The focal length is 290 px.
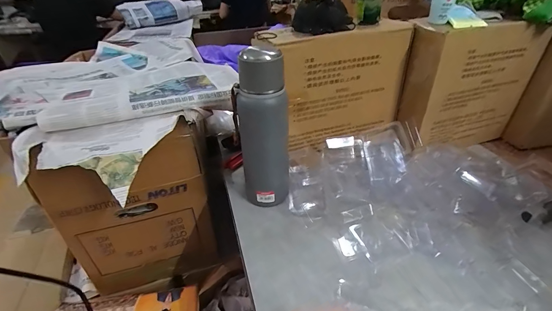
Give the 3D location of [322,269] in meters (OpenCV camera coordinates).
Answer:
(0.071, 0.174, 0.442)

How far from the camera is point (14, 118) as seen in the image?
51.2 centimetres

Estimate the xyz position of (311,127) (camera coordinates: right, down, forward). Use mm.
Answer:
(72, -57, 591)

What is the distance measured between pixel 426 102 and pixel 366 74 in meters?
0.131

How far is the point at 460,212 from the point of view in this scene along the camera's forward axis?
1.621ft

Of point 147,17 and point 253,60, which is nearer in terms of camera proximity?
point 253,60

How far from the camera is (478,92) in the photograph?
606 millimetres

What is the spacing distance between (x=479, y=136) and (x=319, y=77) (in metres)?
0.443

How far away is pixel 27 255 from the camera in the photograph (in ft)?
4.850

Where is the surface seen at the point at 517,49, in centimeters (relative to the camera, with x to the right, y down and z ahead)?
(47.9, -21.1, 57.5)

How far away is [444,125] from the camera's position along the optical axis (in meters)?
0.627

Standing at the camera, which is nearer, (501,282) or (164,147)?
(501,282)

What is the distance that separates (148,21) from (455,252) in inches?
56.64

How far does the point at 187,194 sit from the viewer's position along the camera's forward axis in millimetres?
663

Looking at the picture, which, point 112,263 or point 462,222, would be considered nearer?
point 462,222

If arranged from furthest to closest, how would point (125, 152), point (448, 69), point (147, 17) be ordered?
1. point (147, 17)
2. point (448, 69)
3. point (125, 152)

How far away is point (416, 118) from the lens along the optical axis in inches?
24.38

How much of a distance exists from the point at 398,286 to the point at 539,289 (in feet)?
0.611

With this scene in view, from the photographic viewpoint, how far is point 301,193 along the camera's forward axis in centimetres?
55.5

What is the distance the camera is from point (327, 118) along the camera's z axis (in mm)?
595

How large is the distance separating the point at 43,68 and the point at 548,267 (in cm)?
117.3

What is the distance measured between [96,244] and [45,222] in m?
1.558

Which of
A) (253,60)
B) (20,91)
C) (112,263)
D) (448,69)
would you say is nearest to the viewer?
(253,60)
